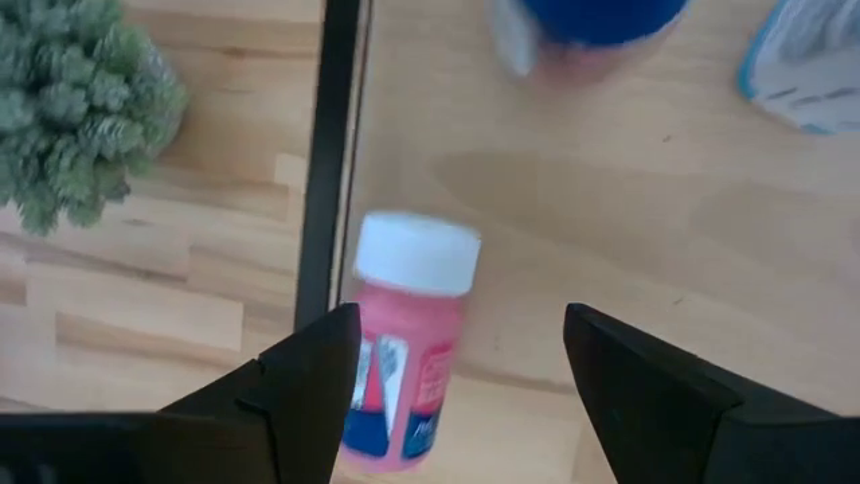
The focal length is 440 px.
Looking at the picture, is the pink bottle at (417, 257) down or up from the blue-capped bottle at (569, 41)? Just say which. down
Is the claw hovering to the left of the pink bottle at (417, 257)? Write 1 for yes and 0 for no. 0
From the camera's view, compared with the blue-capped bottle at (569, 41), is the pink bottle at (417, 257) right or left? left
